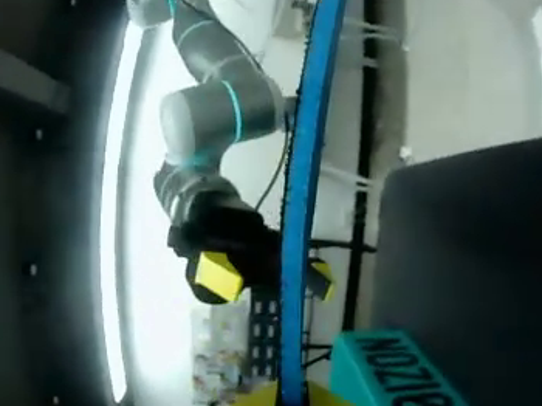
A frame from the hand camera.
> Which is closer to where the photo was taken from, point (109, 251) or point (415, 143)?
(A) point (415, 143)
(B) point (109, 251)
A
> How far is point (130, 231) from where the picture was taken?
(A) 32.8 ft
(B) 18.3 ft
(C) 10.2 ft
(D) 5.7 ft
C
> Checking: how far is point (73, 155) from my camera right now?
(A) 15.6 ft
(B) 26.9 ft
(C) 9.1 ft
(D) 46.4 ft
C
